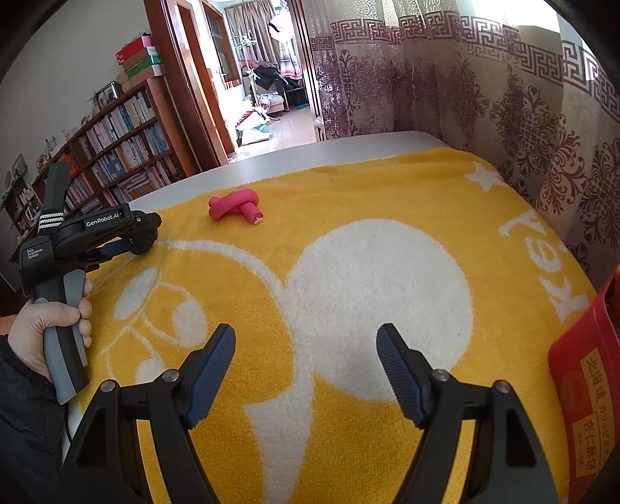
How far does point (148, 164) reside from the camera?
1.240 meters

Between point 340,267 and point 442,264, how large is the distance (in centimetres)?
8.1

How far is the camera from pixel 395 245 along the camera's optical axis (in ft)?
0.610

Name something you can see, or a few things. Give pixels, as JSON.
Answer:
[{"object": "red container", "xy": [585, 399]}]

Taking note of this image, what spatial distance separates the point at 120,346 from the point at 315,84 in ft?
4.576

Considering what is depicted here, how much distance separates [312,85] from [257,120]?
6.251 feet

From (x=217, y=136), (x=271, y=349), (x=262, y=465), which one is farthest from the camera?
(x=217, y=136)

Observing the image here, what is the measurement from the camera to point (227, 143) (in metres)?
2.394

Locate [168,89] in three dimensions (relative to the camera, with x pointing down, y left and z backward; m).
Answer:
(-1.120, 0.877, -1.023)

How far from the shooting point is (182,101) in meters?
1.124

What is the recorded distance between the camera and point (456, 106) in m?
0.259

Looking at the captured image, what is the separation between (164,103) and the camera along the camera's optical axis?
1030 mm

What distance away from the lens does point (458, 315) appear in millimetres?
131

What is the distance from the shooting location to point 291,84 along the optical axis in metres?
3.364

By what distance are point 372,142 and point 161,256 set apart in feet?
1.234

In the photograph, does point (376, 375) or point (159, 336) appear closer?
point (376, 375)

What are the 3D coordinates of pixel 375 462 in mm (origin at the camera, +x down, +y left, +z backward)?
(100, -36, -85)
